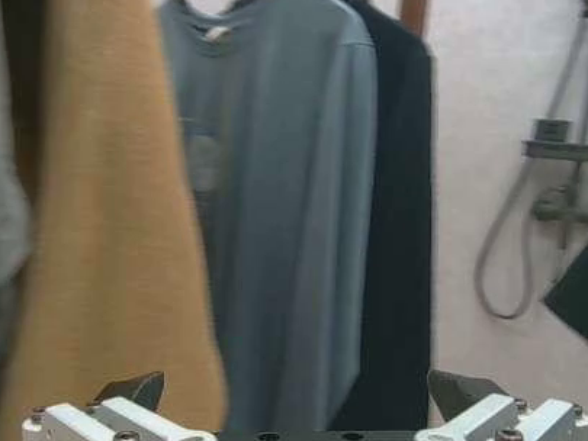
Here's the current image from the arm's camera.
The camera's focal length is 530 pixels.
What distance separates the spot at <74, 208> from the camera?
39.6 cm
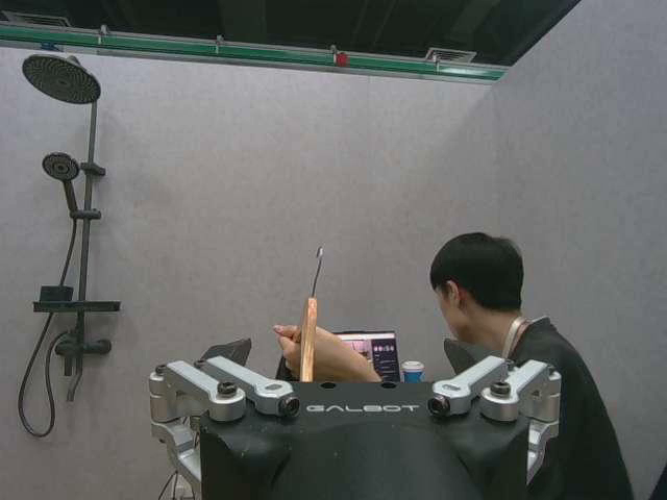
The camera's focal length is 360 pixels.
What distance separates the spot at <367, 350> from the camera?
130.2 cm
